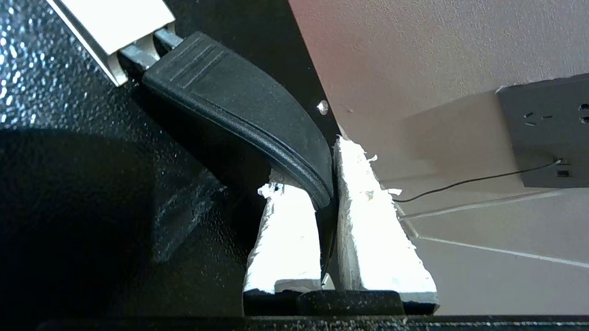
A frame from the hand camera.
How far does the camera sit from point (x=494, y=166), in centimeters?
43.1 centimeters
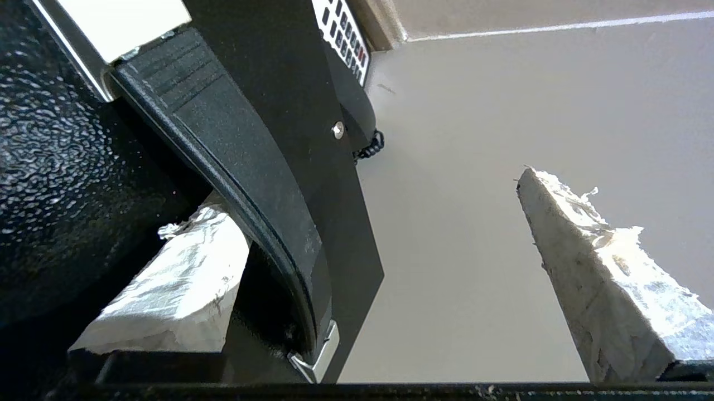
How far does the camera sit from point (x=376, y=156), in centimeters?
47.6 centimeters
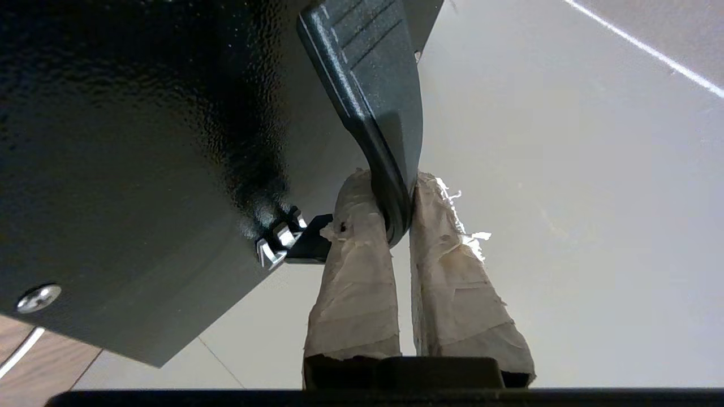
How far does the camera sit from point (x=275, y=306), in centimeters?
40.7 centimeters
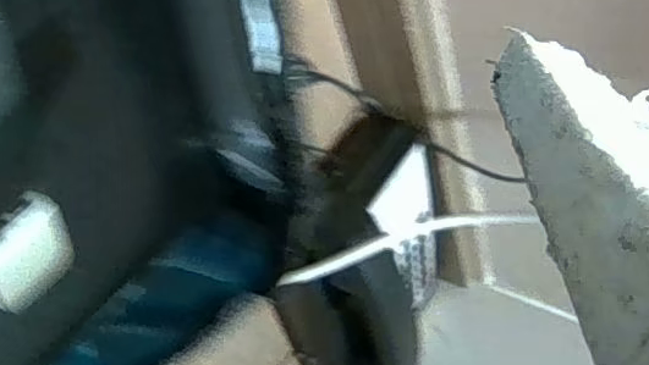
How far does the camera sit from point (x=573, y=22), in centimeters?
51.2 centimeters
